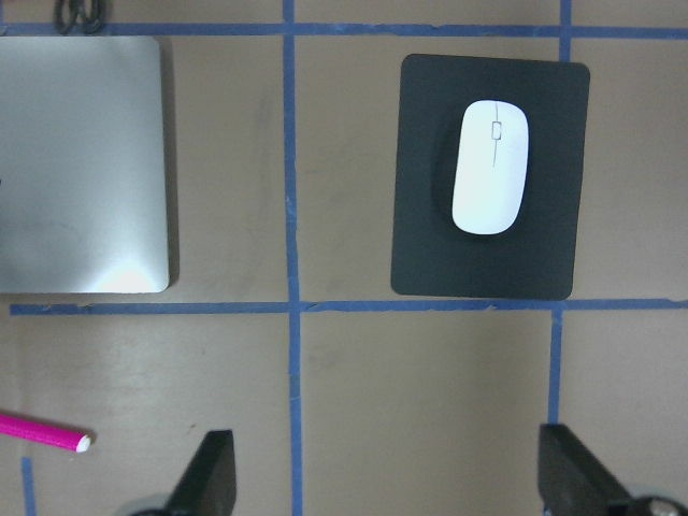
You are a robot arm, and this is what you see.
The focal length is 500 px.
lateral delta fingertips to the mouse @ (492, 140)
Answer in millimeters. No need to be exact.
Right by 109 millimeters

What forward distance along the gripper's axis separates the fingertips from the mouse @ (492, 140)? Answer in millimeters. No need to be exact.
272 millimeters

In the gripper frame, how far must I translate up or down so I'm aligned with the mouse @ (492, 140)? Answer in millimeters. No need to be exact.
Up by 127 millimeters

